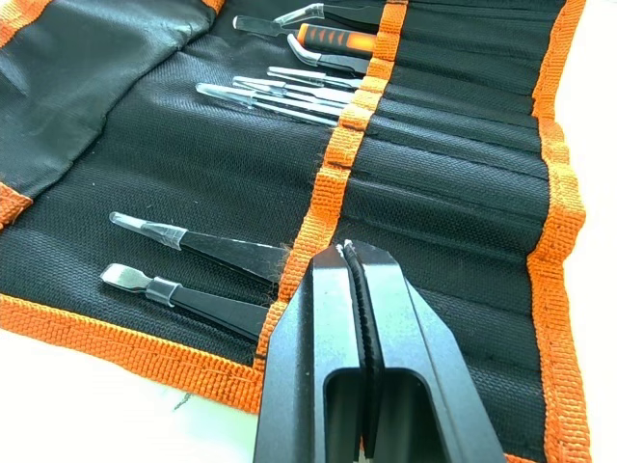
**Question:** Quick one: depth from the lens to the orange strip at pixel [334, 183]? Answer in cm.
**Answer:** The orange strip at pixel [334, 183] sits about 11.5 cm away.

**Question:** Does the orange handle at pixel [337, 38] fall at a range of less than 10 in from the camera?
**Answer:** yes

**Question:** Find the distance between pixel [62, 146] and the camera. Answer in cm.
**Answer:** The camera is 12.2 cm from pixel [62, 146].

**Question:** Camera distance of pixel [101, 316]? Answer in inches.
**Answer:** Looks like 3.6 in.

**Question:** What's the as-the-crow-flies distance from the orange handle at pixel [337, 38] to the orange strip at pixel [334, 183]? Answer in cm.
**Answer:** Looks like 8.4 cm.

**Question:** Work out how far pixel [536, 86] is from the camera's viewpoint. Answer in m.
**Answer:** I'd say 0.148 m.

